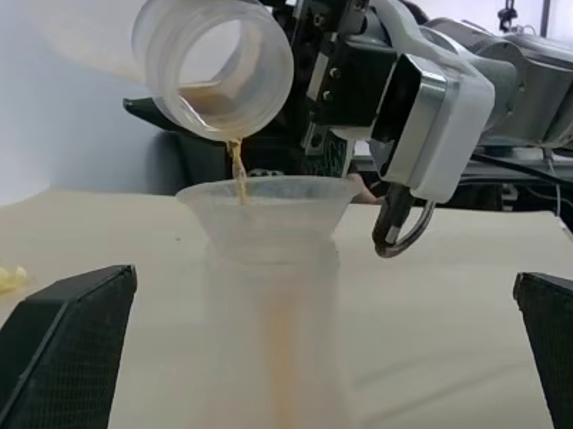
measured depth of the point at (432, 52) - 21.5 cm
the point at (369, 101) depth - 21.5 cm
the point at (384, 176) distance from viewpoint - 22.3 cm
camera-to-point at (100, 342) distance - 8.1 cm
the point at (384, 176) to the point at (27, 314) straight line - 16.9 cm
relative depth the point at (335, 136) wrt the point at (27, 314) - 16.5 cm
